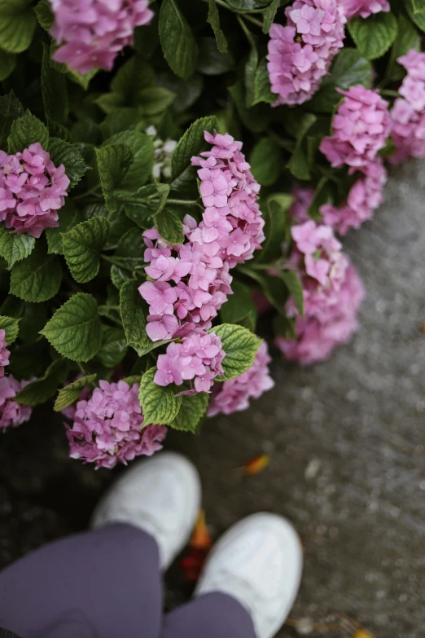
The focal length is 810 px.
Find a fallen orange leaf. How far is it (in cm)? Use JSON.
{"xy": [201, 533], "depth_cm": 87.4}
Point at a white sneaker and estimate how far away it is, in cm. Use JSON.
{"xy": [155, 502], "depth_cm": 84.4}
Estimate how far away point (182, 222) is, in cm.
55.4
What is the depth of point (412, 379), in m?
0.856
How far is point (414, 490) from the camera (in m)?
0.849
